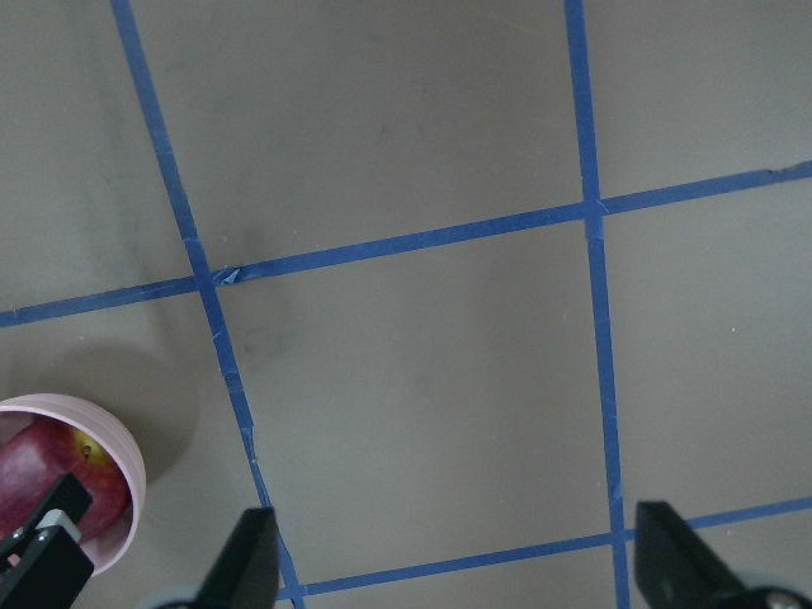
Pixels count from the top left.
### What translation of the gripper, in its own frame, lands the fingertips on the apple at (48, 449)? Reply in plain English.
The TCP reaches the apple at (48, 449) after a tool-frame translation of 217mm left, 41mm down and 166mm forward.

